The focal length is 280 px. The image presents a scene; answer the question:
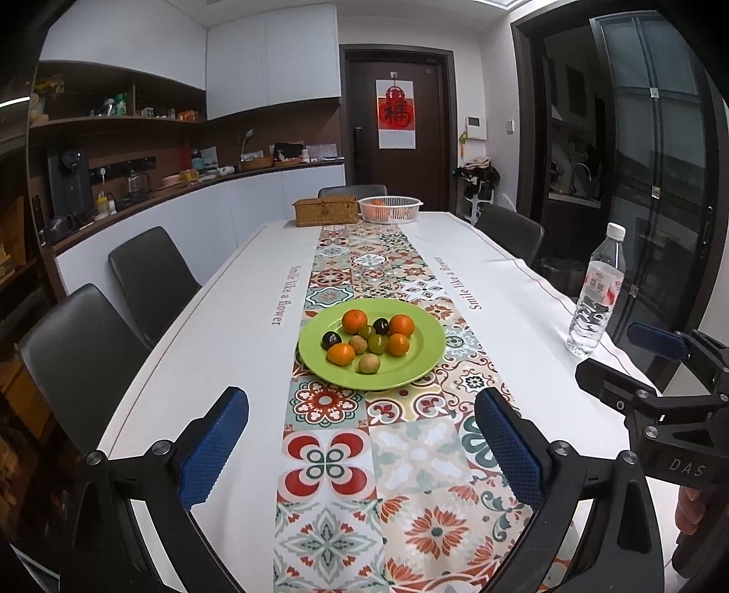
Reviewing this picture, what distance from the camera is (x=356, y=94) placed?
1.904m

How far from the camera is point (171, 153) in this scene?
4.996ft

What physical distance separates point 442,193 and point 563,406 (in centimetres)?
246.5

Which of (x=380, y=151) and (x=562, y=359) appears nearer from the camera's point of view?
(x=562, y=359)

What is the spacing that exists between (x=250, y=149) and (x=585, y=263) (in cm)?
310.6

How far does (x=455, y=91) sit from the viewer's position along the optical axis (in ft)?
5.758

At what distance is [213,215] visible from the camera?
1.569 m

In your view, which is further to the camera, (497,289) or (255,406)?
(497,289)

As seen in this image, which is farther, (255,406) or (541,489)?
(255,406)

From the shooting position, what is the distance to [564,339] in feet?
1.338

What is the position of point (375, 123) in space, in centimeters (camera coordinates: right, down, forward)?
(12.4, -162.5, 205.2)

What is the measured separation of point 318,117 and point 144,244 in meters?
1.691

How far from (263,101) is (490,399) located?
2189 mm

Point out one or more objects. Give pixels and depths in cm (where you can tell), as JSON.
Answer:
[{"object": "wicker box", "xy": [324, 210], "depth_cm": 106.7}, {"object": "white basket", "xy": [390, 209], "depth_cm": 103.5}, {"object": "green plate", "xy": [413, 366], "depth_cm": 36.7}, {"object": "water bottle", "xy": [596, 292]}]

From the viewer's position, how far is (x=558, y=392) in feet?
1.016

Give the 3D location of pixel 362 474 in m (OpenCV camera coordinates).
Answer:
(0.001, 0.167, 0.250)

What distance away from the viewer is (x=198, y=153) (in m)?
1.812

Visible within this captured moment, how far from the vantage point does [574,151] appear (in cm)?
189.4
